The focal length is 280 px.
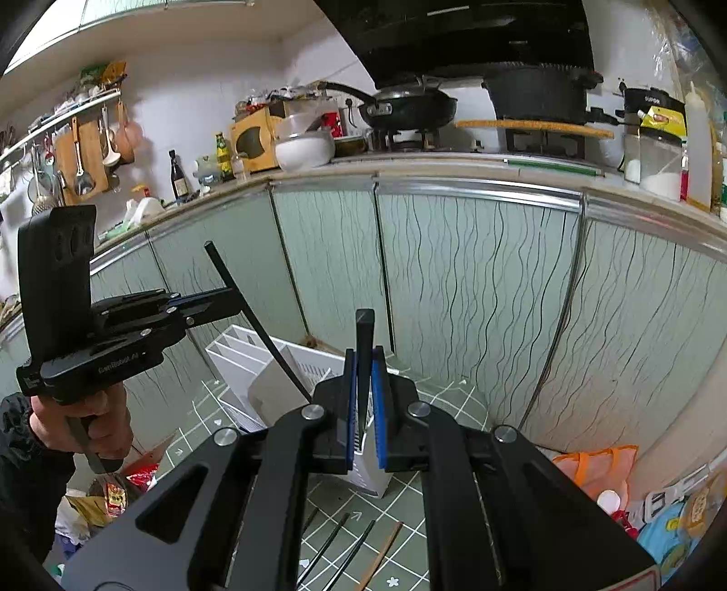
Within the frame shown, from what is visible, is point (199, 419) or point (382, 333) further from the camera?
point (382, 333)

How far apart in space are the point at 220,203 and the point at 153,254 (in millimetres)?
263

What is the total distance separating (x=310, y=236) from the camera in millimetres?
858

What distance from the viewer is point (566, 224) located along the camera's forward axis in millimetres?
369

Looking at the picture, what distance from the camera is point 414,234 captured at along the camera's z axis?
0.606 metres

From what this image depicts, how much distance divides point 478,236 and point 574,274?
8.00 inches

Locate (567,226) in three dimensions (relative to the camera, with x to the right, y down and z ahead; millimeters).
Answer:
(350, -108, 369)

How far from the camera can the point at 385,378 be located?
0.099 m

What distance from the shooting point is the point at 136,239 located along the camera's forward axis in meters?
0.588

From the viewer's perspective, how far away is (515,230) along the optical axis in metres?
0.445

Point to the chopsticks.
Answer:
(355, 551)

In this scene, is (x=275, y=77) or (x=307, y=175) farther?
(x=275, y=77)

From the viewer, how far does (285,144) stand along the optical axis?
28.62 inches

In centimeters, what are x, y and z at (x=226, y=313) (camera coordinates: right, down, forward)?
(-9.0, 1.5, 17.2)

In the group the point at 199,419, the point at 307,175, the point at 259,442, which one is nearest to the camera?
the point at 259,442

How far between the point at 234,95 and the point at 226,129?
0.684 ft

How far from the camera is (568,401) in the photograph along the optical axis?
48.1 cm

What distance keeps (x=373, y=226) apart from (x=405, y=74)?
746 mm
